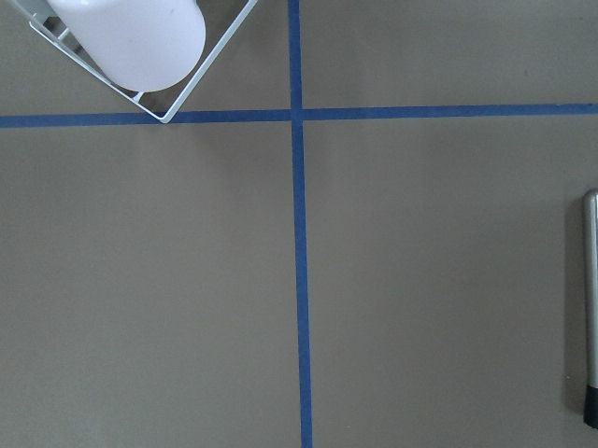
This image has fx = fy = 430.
> Estimate the distance that separates the point at (x=411, y=427) and the point at (x=162, y=63). Use inches. No need to be exact. Just the number.
14
> Straight-line distance, the point at (x=126, y=333) to the point at (x=28, y=51)? Use inches. No need to be exact. Just the number.
10
> closer to camera: the point at (x=162, y=63) or the point at (x=28, y=51)?
point at (x=162, y=63)
> Given 33 in, is the point at (x=423, y=393) nearer the camera than that?
Yes.
> Is the point at (x=411, y=427) more distant from the camera than 8.9 in?
Yes.
> Work out how far the point at (x=540, y=52) is from the point at (x=465, y=408). Use inches. No need to be exact. Just the number.
13
> The point at (x=540, y=52) — depth? Use inches. No need to be exact. Just the number.
15
